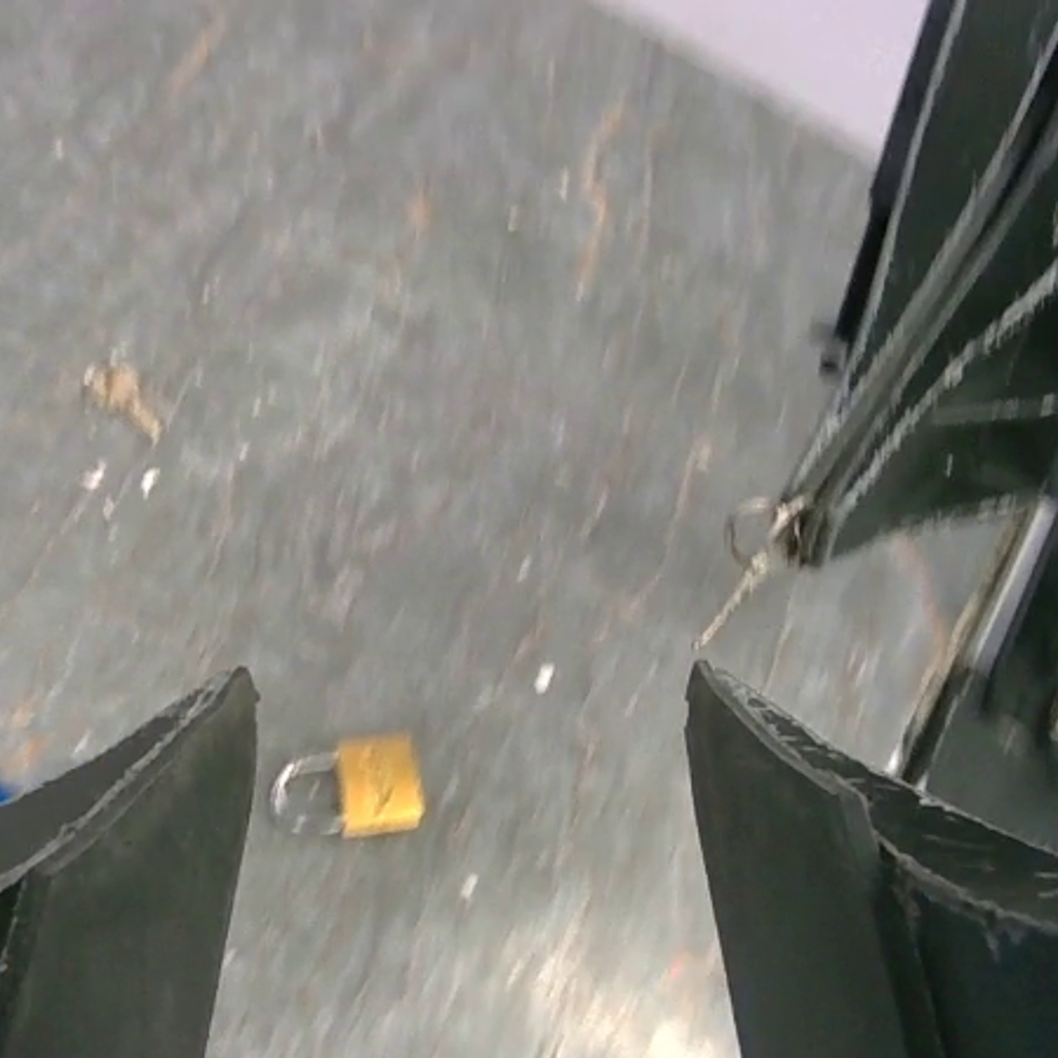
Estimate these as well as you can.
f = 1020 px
Side to side, the width of the padlock is about 37 millimetres.
At its longest, the padlock measures roughly 61 millimetres.
